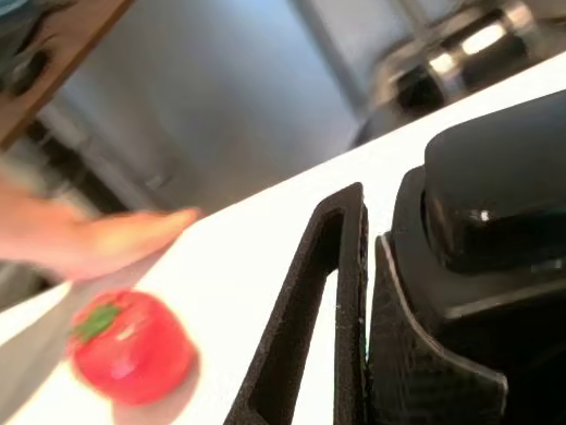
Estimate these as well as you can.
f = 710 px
(1) Which is nearest the camera out of pixel (200, 128) and pixel (521, 217)?
Solution: pixel (521, 217)
(2) Please give distance of pixel (259, 116) from pixel (521, 217). Use cm. Digits only.
Solution: 185.7
(3) Would pixel (224, 124) be more than 400cm from the camera in this shot? (yes/no)
Solution: no
(4) Determine the distance from pixel (224, 124) to pixel (200, 128). Use cm. Digits only.
Solution: 6.3
(5) Pixel (259, 116) or pixel (48, 251), which one's closer?
Solution: pixel (48, 251)
(6) Under 24cm from the camera, pixel (224, 323)? (yes/no)
Solution: no
(7) From this vantage point, how far off is pixel (14, 211) in cm? Digits only.
Solution: 55.3
